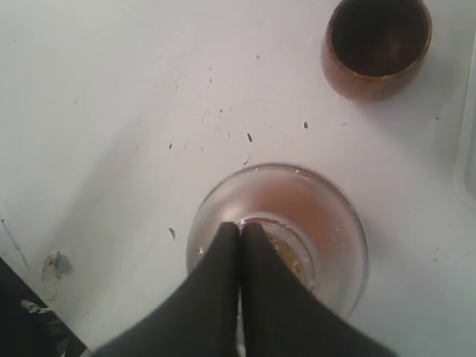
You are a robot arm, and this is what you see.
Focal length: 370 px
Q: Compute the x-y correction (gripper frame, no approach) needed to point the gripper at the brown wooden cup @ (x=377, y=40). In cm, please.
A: 11 centimetres right, 6 centimetres up
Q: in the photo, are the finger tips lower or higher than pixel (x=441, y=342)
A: higher
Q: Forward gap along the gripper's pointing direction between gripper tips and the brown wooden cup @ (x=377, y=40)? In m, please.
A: around 0.20 metres
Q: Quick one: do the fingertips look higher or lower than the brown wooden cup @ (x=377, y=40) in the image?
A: lower
